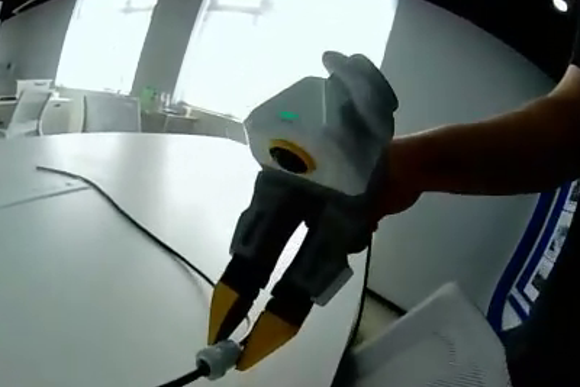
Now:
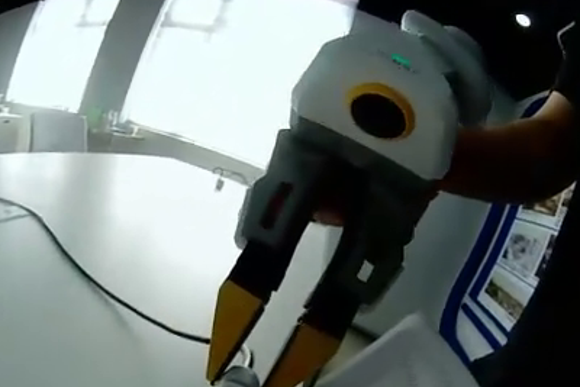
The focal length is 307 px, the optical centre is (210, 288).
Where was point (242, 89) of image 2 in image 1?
[293, 70]
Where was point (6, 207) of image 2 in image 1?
[67, 180]
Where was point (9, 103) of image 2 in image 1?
[59, 88]
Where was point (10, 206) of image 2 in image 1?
[72, 179]
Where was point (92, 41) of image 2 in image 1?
[138, 25]
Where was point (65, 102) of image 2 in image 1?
[115, 85]
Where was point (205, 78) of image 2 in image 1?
[255, 60]
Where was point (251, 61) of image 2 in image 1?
[300, 43]
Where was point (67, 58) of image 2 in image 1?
[114, 43]
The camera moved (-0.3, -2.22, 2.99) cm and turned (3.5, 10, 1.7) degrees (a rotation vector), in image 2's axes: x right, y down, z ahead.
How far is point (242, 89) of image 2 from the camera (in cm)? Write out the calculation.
In image 1: (293, 70)
Lens distortion: too large to triangulate
Estimated depth ~ 223.1 cm
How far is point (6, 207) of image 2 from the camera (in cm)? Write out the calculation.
In image 1: (67, 180)
Lens distortion: too large to triangulate
Estimated depth ~ 52.1 cm
